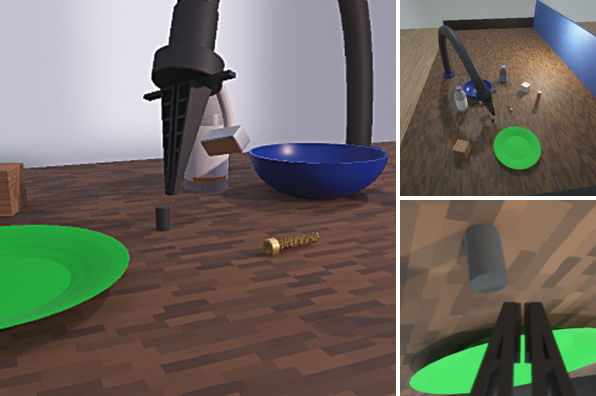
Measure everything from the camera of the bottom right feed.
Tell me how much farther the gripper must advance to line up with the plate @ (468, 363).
10.1 centimeters.
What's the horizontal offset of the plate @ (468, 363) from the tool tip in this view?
5.8 centimeters left, roughly.
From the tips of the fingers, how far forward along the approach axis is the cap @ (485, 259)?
1.5 centimeters or so.
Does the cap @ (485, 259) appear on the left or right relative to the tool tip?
Should be left.
